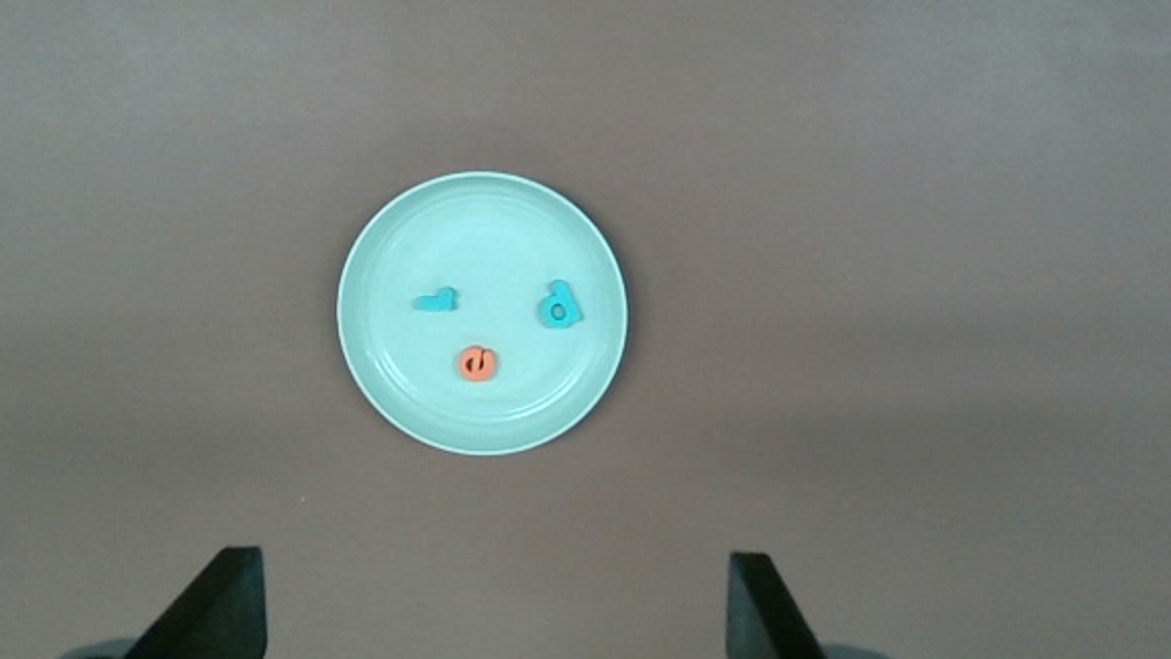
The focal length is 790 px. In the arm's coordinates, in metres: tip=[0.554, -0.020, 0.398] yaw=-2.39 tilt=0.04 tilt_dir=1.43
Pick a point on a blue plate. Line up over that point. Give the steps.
Blue plate: pixel (480, 290)
Spot straight below the gripper: (553, 288)
Gap right in the image: about -0.051 m
Gap up in the image: about -0.002 m
Image right, in the arm's axes = (cos(yaw), sin(yaw)) = (cos(-2.39), sin(-2.39)) = (-0.731, -0.683)
Image up, in the arm's axes = (-sin(yaw), cos(yaw)) = (0.683, -0.731)
Move = gap right * image right + gap up * image up = -0.051 * (-0.731, -0.683) + (-0.002) * (0.683, -0.731) = (0.036, 0.036) m
Target = tip + move = (0.554, -0.020) + (0.036, 0.036) = (0.590, 0.016) m
Length of the move = sqrt(0.036^2 + 0.036^2) = 0.051 m
Lined up already (within 0.02 m)? 0.051 >= 0.02, so no
